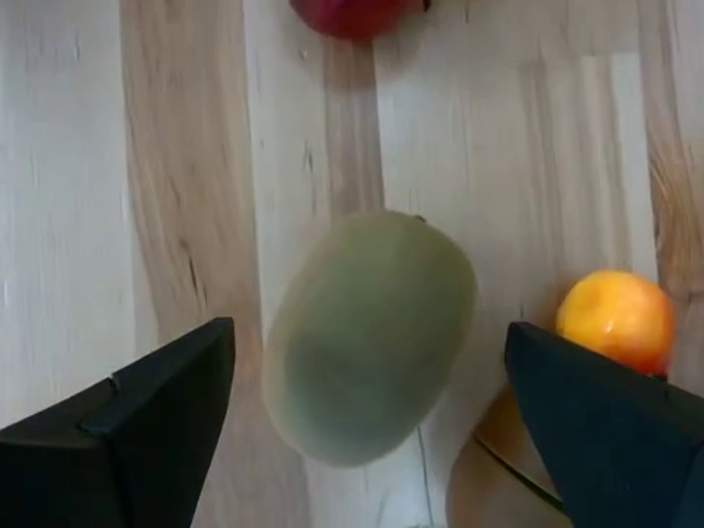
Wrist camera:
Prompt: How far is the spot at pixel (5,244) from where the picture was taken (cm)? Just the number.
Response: 16.2

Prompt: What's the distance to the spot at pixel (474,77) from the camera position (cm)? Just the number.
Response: 16.6

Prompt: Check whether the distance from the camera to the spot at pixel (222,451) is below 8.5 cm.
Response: no

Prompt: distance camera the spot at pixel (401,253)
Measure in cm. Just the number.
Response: 15.1

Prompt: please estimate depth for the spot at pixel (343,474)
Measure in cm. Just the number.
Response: 16.4

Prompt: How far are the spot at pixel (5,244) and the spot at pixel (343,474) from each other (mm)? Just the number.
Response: 144

